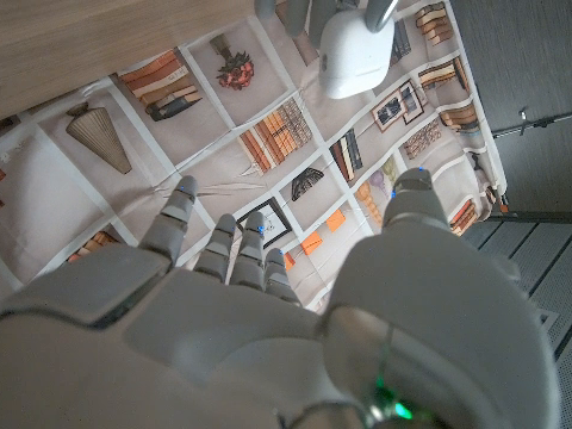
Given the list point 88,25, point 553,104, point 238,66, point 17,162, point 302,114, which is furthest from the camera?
point 553,104

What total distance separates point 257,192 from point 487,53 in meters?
1.69

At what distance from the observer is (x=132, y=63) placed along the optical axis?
52.0cm

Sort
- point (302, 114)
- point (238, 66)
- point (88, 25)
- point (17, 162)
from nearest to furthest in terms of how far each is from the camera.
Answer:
point (88, 25)
point (17, 162)
point (238, 66)
point (302, 114)

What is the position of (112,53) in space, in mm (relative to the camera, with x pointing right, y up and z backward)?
(-305, 261, -458)

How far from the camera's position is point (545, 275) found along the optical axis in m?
1.47

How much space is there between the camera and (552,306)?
1.32 metres

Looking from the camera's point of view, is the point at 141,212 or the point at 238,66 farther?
the point at 238,66

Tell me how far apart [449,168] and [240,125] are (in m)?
0.70

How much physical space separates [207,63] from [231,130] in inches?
5.57

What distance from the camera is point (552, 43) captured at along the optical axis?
1.35 meters

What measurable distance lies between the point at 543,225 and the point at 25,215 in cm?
243.9

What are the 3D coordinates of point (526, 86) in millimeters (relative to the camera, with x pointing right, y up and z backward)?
(1283, 634, -1507)

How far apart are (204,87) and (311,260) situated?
470 mm

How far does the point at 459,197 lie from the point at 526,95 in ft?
3.53

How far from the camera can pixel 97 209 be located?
0.52m

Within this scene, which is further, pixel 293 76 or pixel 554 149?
pixel 554 149

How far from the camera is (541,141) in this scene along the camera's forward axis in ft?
5.15

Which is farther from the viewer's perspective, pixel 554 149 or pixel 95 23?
pixel 554 149

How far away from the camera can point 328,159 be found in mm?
727

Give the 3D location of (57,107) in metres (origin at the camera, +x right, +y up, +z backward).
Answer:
(-0.419, 0.180, -0.471)

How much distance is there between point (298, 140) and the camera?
0.69 m

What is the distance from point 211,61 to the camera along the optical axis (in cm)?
59.8
